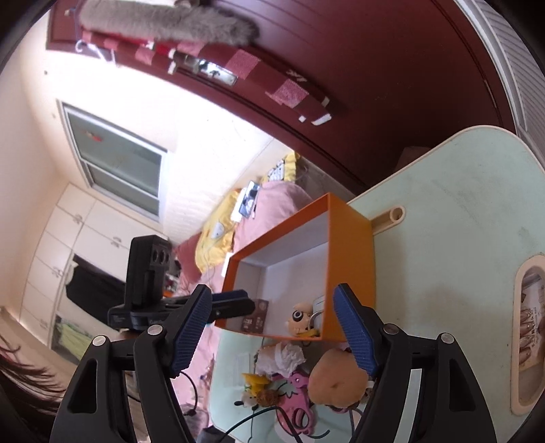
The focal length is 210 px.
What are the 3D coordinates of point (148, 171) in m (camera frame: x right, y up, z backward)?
(-0.818, 0.341, -1.195)

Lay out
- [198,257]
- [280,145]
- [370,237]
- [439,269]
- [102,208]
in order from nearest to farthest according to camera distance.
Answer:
1. [439,269]
2. [370,237]
3. [280,145]
4. [198,257]
5. [102,208]

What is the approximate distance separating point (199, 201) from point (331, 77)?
41.80 inches

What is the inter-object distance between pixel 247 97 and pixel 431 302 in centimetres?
71.8

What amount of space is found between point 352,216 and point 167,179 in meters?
1.264

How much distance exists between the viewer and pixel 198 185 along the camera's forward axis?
1138 mm

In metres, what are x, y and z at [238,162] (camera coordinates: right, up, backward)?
(-0.149, 0.263, -0.900)

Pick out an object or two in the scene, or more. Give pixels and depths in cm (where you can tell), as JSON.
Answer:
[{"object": "pink toy", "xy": [300, 392], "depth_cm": 16.6}, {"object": "tan plush", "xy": [337, 378], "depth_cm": 12.8}, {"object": "box", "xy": [350, 245], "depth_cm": 17.3}, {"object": "pale green table", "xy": [460, 239]}, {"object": "tissue", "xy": [286, 354], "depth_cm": 17.7}]

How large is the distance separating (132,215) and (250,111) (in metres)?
1.881

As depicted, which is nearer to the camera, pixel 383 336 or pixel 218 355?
pixel 383 336

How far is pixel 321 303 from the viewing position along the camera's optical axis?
194 millimetres

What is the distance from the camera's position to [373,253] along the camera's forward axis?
0.634 feet

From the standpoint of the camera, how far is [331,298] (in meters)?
0.138

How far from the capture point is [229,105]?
636mm

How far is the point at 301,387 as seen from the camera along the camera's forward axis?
16.8 cm

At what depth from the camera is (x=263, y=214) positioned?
2.352ft

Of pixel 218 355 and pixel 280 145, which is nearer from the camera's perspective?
pixel 218 355

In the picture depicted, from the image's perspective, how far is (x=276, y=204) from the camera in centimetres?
70.1
